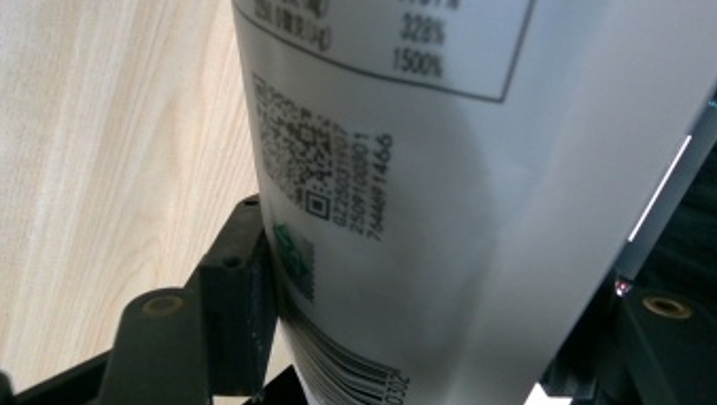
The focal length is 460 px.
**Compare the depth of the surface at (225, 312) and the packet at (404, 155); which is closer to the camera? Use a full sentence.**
Weighing the surface at (225, 312) against the packet at (404, 155) for camera distance, the nearer is the packet at (404, 155).

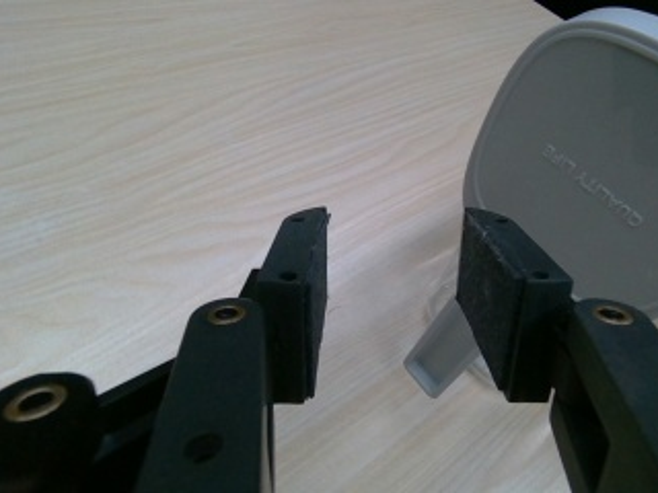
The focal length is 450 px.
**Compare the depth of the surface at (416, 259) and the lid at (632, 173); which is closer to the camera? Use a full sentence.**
Weighing the surface at (416, 259) against the lid at (632, 173) for camera distance, the nearer is the lid at (632, 173).

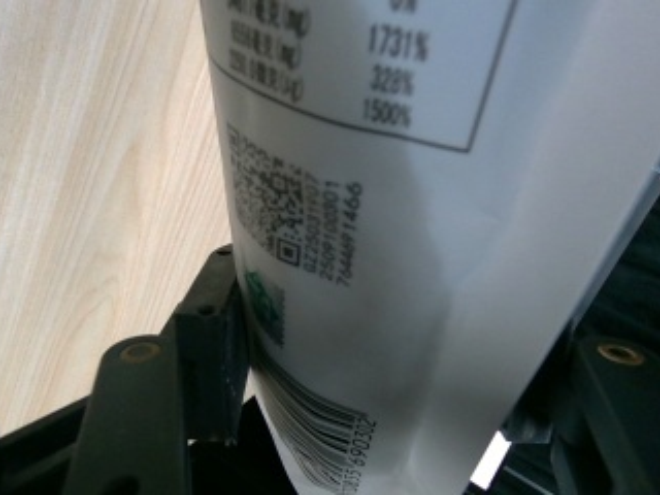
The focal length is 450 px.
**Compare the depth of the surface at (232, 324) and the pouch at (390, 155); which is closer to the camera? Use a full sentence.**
Weighing the surface at (232, 324) against the pouch at (390, 155) for camera distance, the nearer is the pouch at (390, 155).

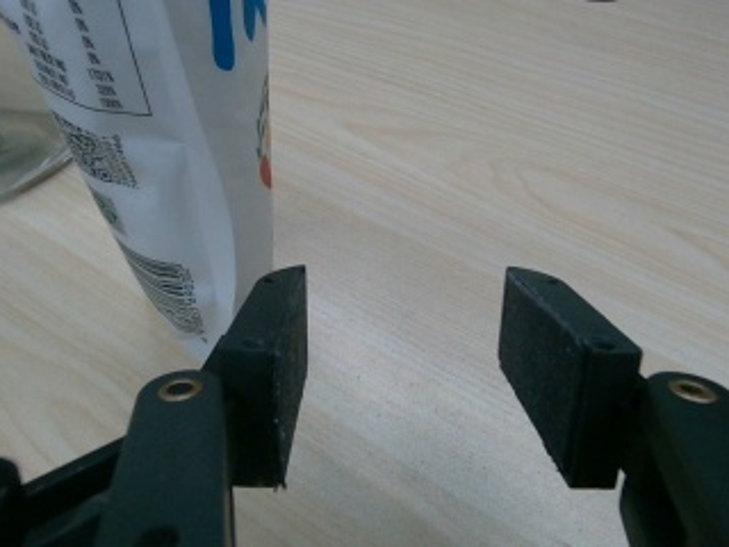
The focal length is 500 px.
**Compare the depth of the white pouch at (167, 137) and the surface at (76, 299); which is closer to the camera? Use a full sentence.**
Weighing the white pouch at (167, 137) against the surface at (76, 299) for camera distance, the nearer is the white pouch at (167, 137).

